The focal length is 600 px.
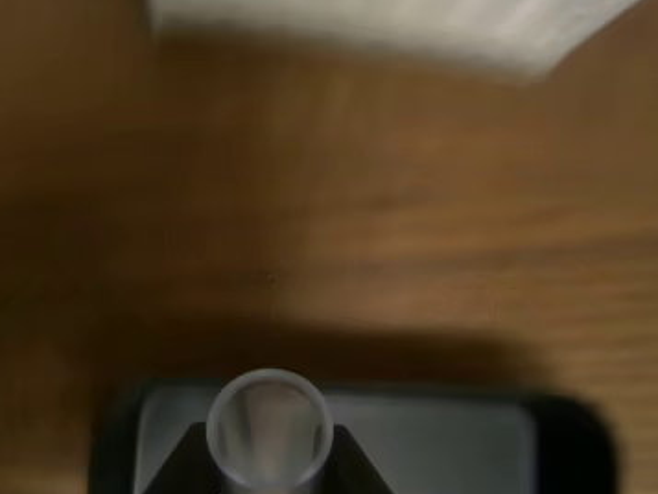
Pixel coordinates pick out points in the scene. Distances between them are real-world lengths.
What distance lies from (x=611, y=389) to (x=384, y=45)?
18.4 centimetres

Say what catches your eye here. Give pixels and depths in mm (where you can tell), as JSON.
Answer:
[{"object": "clear test tube", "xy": [270, 435]}, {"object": "tray", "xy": [467, 459], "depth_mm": 255}]

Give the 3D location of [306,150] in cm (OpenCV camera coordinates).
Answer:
(-1.0, -4.3, 26.5)

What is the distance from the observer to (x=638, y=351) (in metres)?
0.282

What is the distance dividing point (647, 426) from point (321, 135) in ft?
0.630

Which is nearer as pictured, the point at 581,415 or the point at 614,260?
the point at 581,415

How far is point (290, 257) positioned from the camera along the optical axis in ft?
0.834

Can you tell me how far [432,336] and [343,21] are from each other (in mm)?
142

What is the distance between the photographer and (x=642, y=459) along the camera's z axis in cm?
27.4

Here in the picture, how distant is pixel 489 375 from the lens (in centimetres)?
26.4

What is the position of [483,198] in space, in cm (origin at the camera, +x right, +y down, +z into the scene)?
(6.9, -2.2, 27.8)

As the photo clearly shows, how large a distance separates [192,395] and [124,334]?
3.7 cm

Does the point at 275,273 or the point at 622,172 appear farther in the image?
the point at 622,172

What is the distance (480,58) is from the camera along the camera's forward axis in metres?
0.284

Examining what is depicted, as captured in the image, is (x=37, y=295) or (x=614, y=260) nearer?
(x=37, y=295)

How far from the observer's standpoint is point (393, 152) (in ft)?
0.895

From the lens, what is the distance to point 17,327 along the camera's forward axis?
0.226 meters

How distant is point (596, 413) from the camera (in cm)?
22.5
